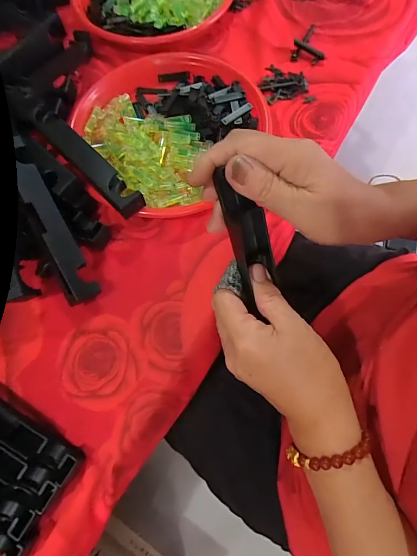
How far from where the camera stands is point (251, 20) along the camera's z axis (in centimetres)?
50.7

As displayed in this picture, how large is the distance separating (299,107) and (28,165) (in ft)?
1.160

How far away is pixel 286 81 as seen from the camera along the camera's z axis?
0.463 m

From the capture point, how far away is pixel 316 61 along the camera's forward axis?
483mm

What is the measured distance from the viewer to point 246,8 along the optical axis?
1.707 feet

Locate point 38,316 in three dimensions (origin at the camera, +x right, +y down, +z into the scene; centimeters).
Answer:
(-19.5, 4.5, 37.9)

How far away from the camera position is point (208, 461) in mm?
411

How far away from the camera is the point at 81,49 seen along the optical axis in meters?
0.486

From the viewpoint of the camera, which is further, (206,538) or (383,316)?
(206,538)

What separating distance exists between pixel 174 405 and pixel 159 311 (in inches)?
4.19

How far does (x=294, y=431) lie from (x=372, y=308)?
160 mm

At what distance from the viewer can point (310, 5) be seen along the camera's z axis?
0.519m

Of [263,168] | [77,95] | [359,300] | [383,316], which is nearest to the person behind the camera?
[263,168]

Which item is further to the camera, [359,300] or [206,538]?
[206,538]

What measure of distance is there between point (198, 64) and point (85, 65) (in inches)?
6.94

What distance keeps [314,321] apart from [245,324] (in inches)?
7.13

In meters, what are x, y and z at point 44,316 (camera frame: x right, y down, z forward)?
(-0.189, 0.045, 0.379)

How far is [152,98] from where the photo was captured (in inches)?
18.26

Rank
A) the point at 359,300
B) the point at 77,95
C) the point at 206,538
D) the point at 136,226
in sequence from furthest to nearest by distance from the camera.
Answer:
the point at 206,538
the point at 77,95
the point at 136,226
the point at 359,300

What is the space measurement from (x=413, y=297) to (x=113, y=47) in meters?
0.540

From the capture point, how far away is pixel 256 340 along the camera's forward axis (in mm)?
229

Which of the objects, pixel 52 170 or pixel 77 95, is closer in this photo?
pixel 52 170

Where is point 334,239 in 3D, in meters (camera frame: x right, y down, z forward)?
(0.088, -0.027, 0.231)
